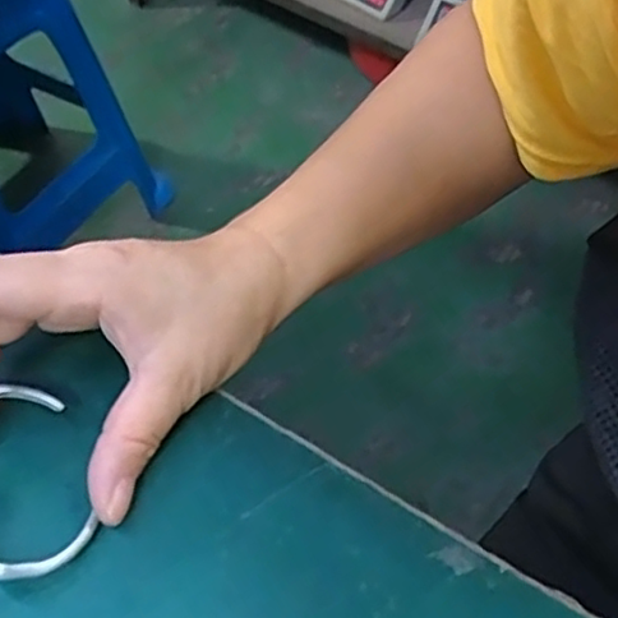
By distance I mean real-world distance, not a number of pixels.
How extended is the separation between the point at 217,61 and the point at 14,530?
1.303 meters

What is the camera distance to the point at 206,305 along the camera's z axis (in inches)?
11.04

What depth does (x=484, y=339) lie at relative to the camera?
44.57 inches

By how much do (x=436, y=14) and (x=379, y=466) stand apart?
688 millimetres

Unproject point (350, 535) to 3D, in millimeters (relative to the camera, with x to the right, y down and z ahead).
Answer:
(15, 78, 269)

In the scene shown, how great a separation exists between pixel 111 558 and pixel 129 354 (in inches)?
2.72

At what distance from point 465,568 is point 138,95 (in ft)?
4.223

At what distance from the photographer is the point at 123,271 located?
0.273m

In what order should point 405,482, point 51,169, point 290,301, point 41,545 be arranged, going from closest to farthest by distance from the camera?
point 41,545, point 290,301, point 405,482, point 51,169

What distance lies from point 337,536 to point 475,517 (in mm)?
793

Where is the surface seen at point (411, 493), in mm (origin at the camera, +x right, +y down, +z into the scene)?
(138, 246, 1036)

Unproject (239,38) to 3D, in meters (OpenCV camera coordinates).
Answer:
(-0.137, -0.532, 1.490)

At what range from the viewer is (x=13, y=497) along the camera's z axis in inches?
11.28

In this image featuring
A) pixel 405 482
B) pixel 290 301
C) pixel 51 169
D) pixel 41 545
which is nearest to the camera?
pixel 41 545

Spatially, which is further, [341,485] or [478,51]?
[478,51]

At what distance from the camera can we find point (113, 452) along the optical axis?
274 mm

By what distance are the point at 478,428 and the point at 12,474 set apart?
868mm

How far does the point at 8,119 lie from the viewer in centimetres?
134.6

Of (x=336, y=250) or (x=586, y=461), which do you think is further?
(x=586, y=461)

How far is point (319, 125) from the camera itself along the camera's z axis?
55.01 inches

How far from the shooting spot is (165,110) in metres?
1.377

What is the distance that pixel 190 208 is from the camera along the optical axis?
1.313 meters

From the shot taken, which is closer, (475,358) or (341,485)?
(341,485)
